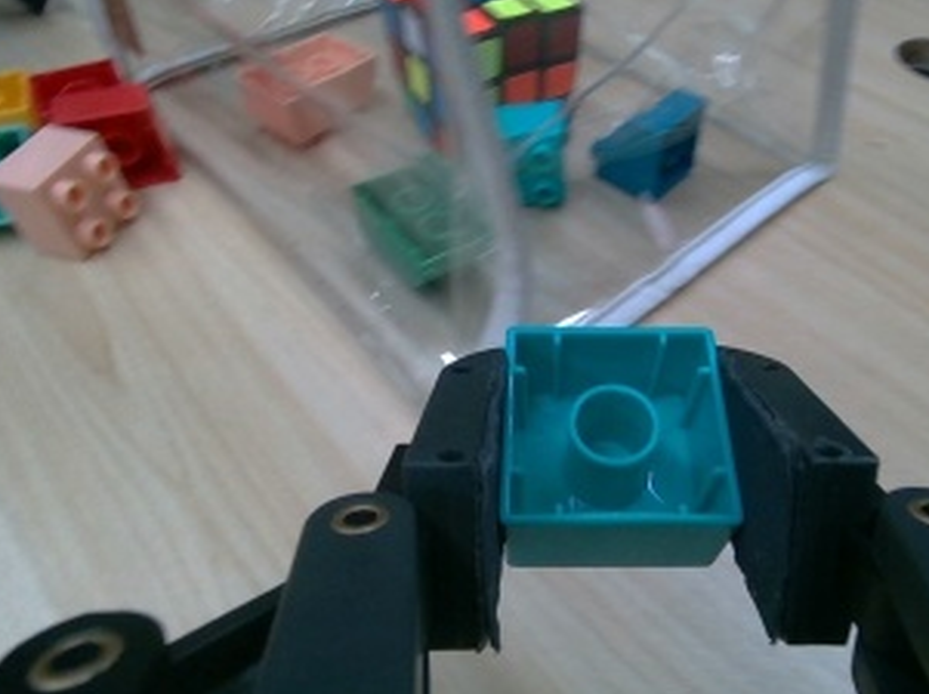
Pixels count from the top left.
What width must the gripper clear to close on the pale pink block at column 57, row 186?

0.039 m

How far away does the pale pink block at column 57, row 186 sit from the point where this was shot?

0.215 m

